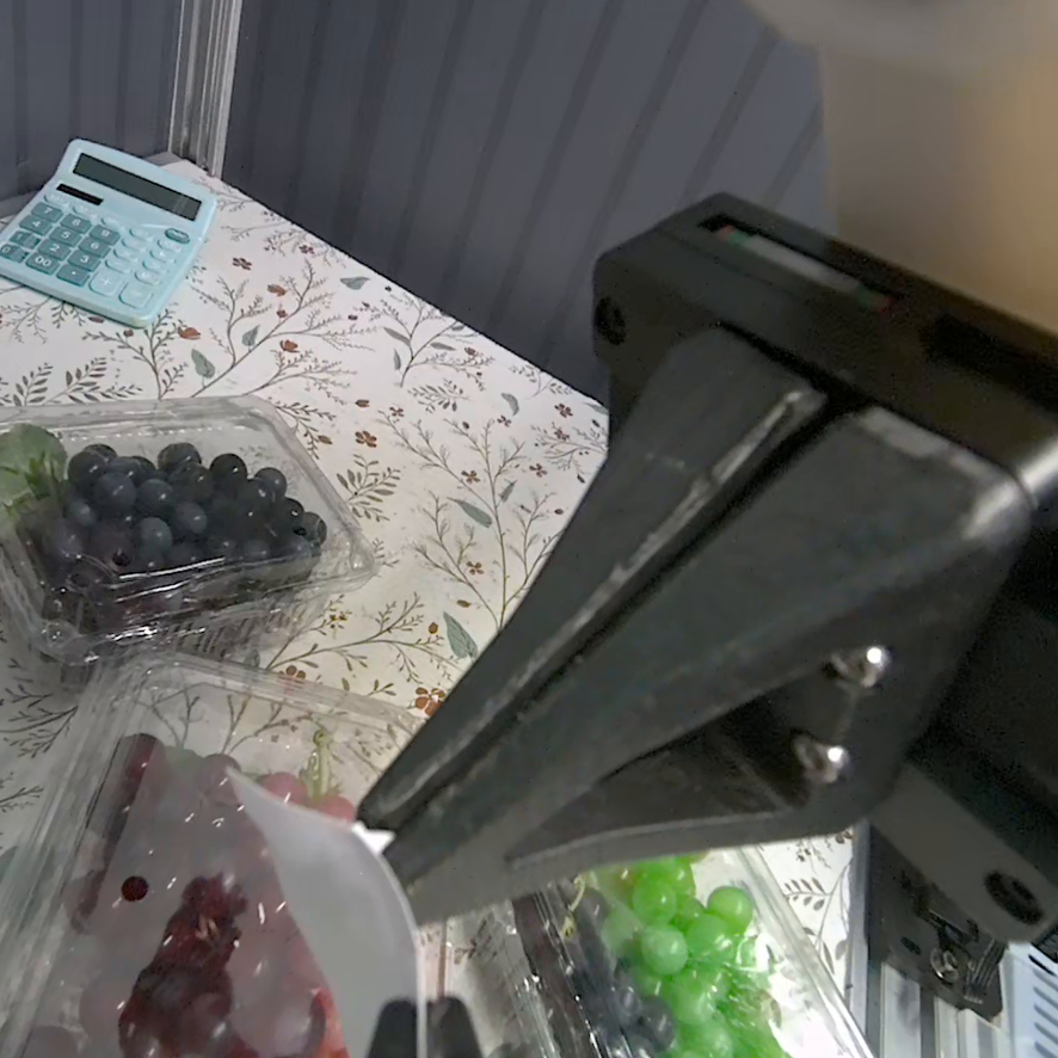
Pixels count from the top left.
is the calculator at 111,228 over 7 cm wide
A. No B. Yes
B
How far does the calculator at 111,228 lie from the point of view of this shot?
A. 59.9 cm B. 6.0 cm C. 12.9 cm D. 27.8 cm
A
